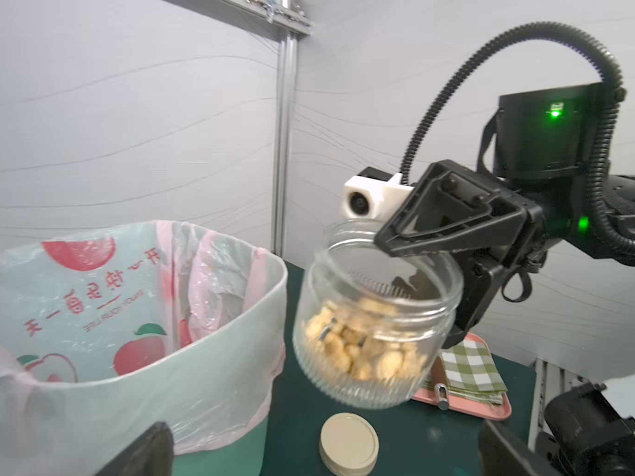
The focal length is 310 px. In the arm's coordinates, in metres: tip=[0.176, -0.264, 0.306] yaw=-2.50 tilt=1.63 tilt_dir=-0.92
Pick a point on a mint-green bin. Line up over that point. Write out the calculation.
Mint-green bin: at (222, 336)
Spot straight below the gripper: below the image
Offset right in the image ~ -0.064 m
Offset up in the image ~ 0.104 m
Image right, in the arm's axes = (cos(yaw), sin(yaw)) = (cos(-2.50), sin(-2.50)) = (-0.801, -0.598)
Image up, in the arm's axes = (-sin(yaw), cos(yaw)) = (0.598, -0.801)
Move = offset right * image right + offset up * image up = -0.064 * (-0.801, -0.598) + 0.104 * (0.598, -0.801) = (0.113, -0.045) m
Goal = tip + move = (0.176, -0.264) + (0.113, -0.045) = (0.289, -0.309) m
Distance to move = sqrt(0.113**2 + (-0.045)**2) = 0.122 m
Lined up before the move (within 0.02 m)? 0.122 >= 0.02, so no
